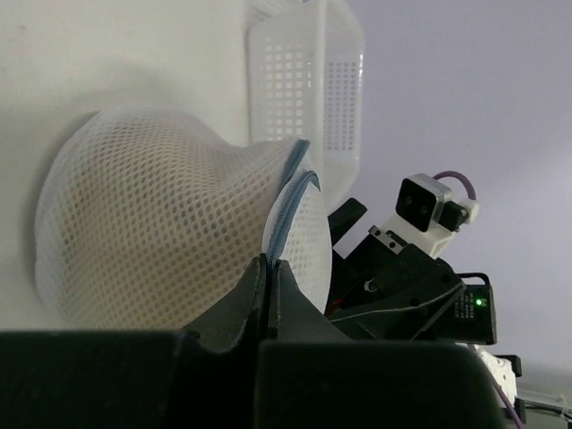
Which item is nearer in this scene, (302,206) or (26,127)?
(302,206)

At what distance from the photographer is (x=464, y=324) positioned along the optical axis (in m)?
0.334

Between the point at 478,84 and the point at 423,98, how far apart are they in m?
0.093

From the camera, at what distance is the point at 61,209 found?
0.198 m

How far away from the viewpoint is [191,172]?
0.191 metres

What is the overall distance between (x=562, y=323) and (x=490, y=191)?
311 millimetres

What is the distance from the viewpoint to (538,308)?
733 mm

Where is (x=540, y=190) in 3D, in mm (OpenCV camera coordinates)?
(467, -43, 670)

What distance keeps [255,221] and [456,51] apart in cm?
64.6

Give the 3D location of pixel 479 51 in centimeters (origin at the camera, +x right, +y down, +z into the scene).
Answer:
(33.8, -28.4, 64.0)

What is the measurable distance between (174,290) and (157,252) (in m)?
0.020

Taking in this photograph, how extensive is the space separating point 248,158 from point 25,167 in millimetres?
125

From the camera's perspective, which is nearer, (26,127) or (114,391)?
(114,391)

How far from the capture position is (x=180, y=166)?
194 millimetres

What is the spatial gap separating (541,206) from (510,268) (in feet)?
0.438

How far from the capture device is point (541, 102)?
0.632 meters

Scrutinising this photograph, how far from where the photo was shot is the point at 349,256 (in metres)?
0.361

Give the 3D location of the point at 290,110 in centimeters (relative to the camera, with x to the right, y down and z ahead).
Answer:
(0.5, -12.1, 43.3)

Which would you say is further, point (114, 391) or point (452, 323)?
point (452, 323)

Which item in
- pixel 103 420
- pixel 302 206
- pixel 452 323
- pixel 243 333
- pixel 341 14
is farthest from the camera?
pixel 341 14

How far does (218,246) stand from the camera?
171 mm

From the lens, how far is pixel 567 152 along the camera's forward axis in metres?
0.640

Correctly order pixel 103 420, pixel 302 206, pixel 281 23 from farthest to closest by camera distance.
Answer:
pixel 281 23 > pixel 302 206 > pixel 103 420
